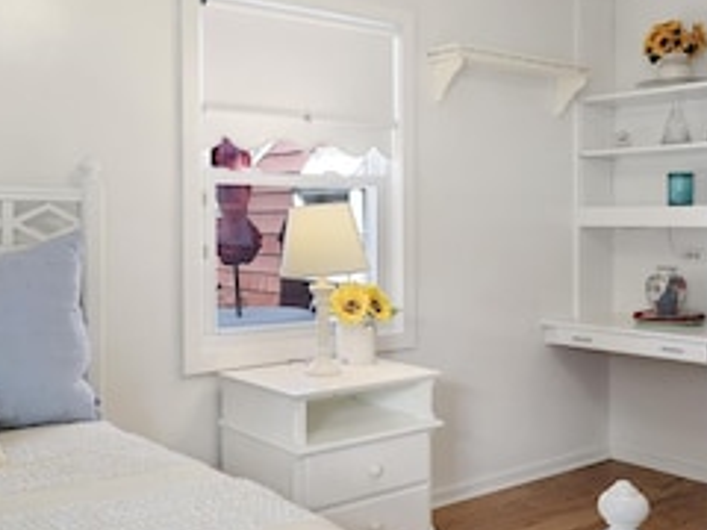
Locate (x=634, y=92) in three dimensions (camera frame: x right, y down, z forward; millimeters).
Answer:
(1215, -743, 3567)

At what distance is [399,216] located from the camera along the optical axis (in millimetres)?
3318

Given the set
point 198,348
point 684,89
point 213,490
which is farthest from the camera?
point 684,89

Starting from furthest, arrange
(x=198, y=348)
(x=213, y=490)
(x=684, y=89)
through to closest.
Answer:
1. (x=684, y=89)
2. (x=198, y=348)
3. (x=213, y=490)

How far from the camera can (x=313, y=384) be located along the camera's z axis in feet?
8.78

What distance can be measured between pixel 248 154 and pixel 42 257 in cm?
95

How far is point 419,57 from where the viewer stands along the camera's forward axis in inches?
132

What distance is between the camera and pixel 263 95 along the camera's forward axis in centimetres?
300

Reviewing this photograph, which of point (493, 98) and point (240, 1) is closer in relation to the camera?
point (240, 1)

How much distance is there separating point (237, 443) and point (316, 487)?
36 cm

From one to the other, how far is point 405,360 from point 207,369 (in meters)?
0.85

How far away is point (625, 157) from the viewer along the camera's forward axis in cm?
398

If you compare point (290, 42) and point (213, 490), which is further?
point (290, 42)

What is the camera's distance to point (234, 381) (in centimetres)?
281

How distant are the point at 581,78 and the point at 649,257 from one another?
90 cm

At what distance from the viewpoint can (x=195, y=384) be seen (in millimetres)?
2856

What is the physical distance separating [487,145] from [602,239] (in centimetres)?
86

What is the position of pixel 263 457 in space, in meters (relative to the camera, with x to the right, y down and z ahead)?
(-0.27, 0.59, 2.69)

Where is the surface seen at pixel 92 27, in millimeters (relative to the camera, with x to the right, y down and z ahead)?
(-784, -723, 2614)

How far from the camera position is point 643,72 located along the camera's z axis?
391 cm

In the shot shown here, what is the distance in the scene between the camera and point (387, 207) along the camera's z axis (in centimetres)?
334

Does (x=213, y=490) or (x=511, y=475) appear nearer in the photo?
(x=213, y=490)

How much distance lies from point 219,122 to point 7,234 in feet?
2.64
